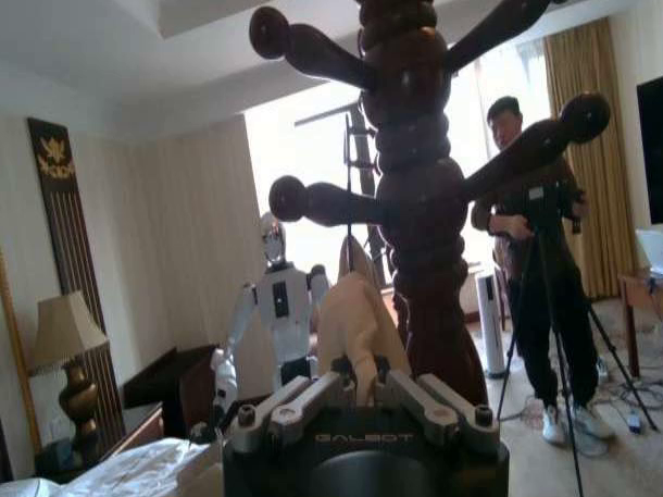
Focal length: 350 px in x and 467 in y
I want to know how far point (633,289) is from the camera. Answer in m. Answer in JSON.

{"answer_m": 2.49}

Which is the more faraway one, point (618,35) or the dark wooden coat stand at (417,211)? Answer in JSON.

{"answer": "point (618,35)"}

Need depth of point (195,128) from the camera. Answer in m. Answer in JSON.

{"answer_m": 3.64}

